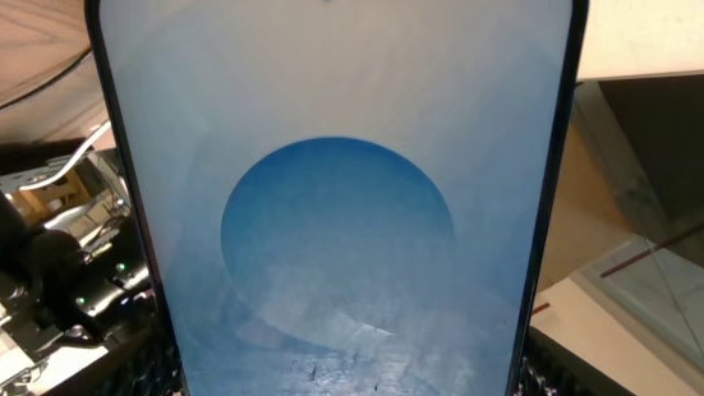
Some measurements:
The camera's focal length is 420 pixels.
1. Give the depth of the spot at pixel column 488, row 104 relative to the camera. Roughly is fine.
approximately 7 centimeters
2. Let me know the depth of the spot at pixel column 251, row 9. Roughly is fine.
approximately 6 centimeters
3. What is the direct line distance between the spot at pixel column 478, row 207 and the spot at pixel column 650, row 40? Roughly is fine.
approximately 63 centimeters
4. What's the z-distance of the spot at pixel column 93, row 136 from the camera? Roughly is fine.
approximately 55 centimeters
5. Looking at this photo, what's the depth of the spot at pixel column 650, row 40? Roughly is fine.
approximately 54 centimeters
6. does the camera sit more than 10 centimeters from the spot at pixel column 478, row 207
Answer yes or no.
no
